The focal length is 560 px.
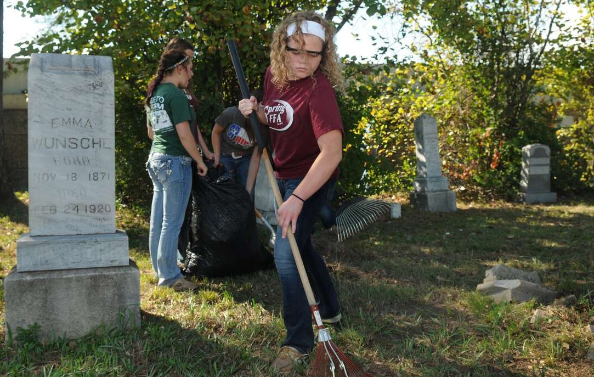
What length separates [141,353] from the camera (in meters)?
2.90

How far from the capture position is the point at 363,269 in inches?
192

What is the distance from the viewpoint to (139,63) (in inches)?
276

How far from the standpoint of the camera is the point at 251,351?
298 centimetres

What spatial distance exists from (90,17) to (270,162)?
4.73m

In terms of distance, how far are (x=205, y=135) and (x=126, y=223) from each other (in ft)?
5.71

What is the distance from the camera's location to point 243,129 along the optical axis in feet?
14.8

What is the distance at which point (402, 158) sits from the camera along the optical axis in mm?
11205

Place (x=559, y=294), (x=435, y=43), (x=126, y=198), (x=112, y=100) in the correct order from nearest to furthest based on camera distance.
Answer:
(x=112, y=100)
(x=559, y=294)
(x=126, y=198)
(x=435, y=43)

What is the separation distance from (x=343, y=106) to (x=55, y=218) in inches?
200

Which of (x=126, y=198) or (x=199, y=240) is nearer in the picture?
(x=199, y=240)

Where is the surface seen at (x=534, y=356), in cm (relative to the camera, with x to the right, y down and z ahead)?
(122, 86, 285)

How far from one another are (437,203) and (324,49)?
287 inches

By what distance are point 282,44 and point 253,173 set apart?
196 cm

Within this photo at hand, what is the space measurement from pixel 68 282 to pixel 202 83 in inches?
179

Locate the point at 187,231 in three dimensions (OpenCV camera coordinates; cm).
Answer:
(-86, 34, 438)

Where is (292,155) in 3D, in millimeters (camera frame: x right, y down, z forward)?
(-25, -166, 2819)

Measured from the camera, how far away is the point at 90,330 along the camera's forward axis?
315 centimetres

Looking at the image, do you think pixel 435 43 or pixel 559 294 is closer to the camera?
pixel 559 294

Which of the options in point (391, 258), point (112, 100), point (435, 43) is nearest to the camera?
point (112, 100)

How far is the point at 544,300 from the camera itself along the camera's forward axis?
3733 mm

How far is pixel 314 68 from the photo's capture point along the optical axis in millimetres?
2736
